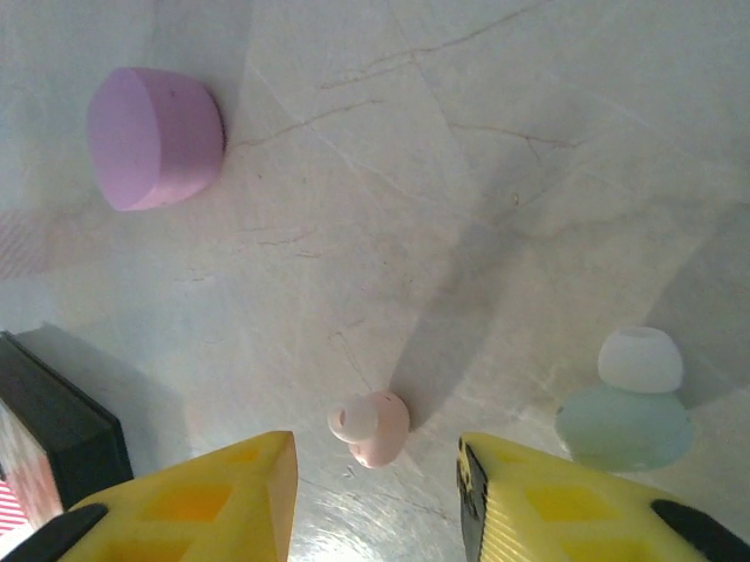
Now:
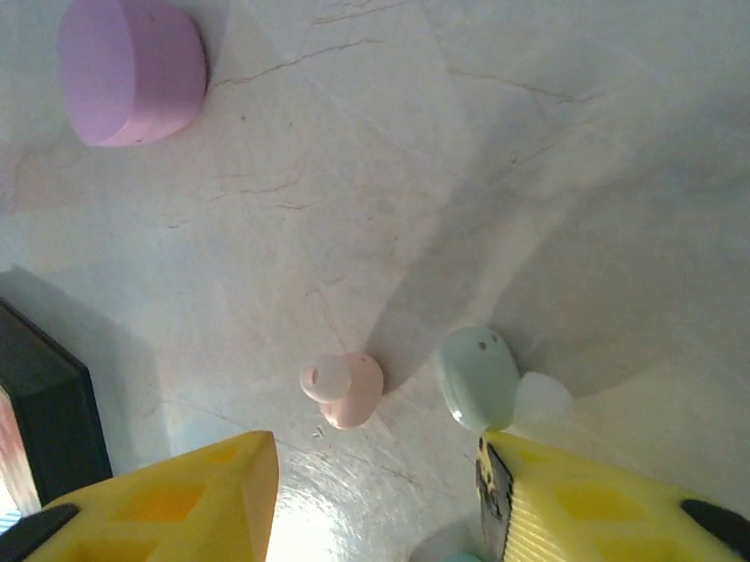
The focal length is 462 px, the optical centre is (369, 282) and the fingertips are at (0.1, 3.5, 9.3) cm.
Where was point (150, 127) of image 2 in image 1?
[174, 190]
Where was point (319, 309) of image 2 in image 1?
[342, 351]
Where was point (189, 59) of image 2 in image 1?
[207, 126]
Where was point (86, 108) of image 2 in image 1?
[114, 177]
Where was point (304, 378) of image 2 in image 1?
[332, 420]
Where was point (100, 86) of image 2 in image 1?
[127, 157]
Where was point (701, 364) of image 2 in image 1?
[718, 387]
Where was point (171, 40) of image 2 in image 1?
[191, 112]
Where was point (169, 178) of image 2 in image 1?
[192, 234]
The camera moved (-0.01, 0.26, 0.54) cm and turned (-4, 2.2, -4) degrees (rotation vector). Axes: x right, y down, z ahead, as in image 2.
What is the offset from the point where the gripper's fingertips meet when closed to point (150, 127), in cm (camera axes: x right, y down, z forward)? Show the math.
In image 1: (174, 190)
Lens distortion: small, but the shift is too small to rely on once the turn is undone
Estimated depth ≈ 13.8 cm
Right of the camera = (x − centre x) × depth / focal length = (150 − 369) × 13.8 / 462 = -6.5 cm
Down from the camera = (y − centre y) × depth / focal length = (127 − 282) × 13.8 / 462 = -4.6 cm
Offset = (right, down, depth) − fingertips = (-6.5, -4.6, 13.8) − (0.1, 3.5, 9.3) = (-6.6, -8.1, 4.5) cm
Between the fingers? no
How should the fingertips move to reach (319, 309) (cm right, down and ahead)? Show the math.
In image 1: (342, 351)
Lens distortion: small
With the camera's turn undone = (342, 351) rotated by (4, -2.2, 4) degrees = (321, 316)
Parallax in y = 316 − 309 = 7 px, too small to triangulate
Estimated depth ≈ 13.3 cm
Right of the camera = (x − centre x) × depth / focal length = (319 − 369) × 13.3 / 462 = -1.4 cm
Down from the camera = (y − centre y) × depth / focal length = (309 − 282) × 13.3 / 462 = 0.8 cm
Offset = (right, down, depth) − fingertips = (-1.4, 0.8, 13.3) − (0.1, 3.5, 9.3) = (-1.5, -2.7, 4.0) cm
Between the fingers? no
